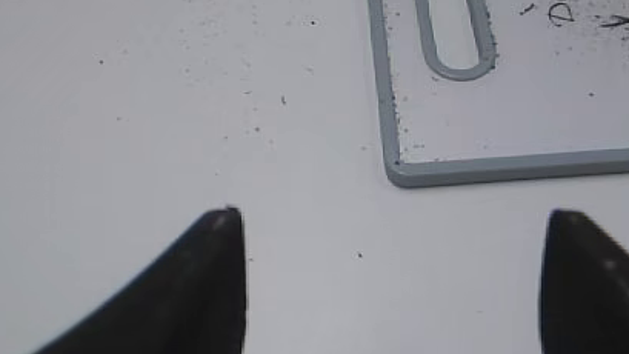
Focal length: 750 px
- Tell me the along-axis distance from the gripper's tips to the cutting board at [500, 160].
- 23.7 cm.
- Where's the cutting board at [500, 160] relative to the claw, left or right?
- Right.
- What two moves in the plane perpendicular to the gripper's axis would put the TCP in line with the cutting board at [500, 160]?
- 5.6 cm right, then 10.5 cm down.
